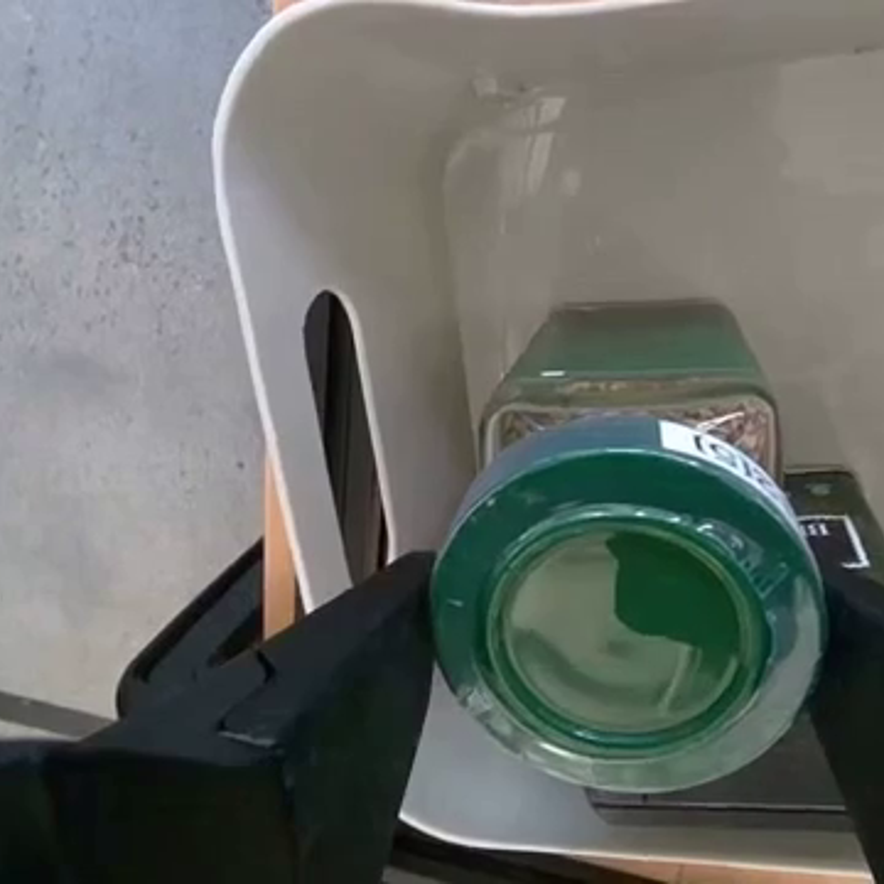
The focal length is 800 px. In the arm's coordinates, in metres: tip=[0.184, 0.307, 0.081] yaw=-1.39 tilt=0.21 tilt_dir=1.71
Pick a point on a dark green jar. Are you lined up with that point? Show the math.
Dark green jar: pixel (629, 627)
Spot straight below the gripper: (611, 588)
Offset right in the picture ≈ 0.004 m
Offset up in the picture ≈ 0.006 m, after correcting for the viewing angle (in raw pixels, the point is below the landing spot)
Picture right, in the arm's axes = (cos(yaw), sin(yaw)) = (cos(-1.39), sin(-1.39)) = (0.180, -0.984)
Picture up, in the arm's axes = (-sin(yaw), cos(yaw)) = (0.984, 0.180)
Move = offset right × picture right + offset up × picture up = 0.004 × (0.180, -0.984) + 0.006 × (0.984, 0.180) = (0.007, -0.003) m
Goal = tip + move = (0.184, 0.307) + (0.007, -0.003) = (0.191, 0.304) m
Distance to move = √(0.007² + (-0.003)²) = 0.008 m
Lined up (within 0.02 m)? 0.008 < 0.02, so yes
